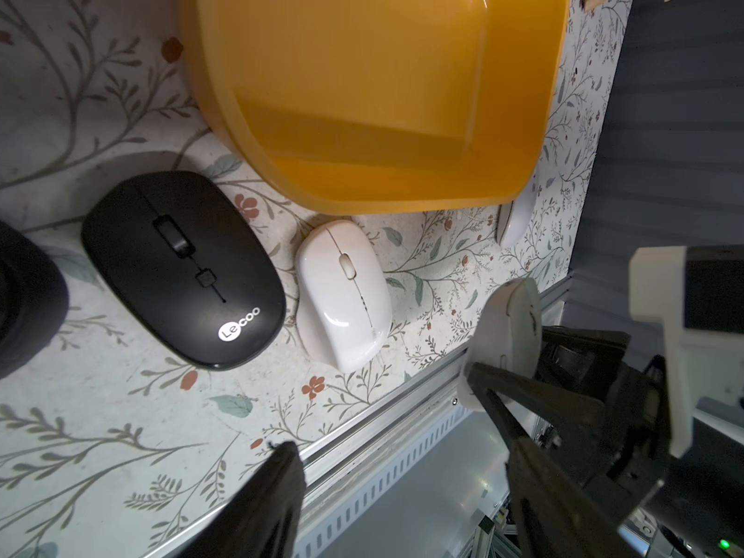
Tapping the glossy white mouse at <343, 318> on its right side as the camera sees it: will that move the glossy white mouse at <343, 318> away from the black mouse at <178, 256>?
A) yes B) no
B)
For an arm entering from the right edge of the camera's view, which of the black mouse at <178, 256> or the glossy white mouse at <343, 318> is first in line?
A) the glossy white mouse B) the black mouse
A)
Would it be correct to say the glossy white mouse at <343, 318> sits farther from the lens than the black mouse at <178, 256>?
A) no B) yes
B)
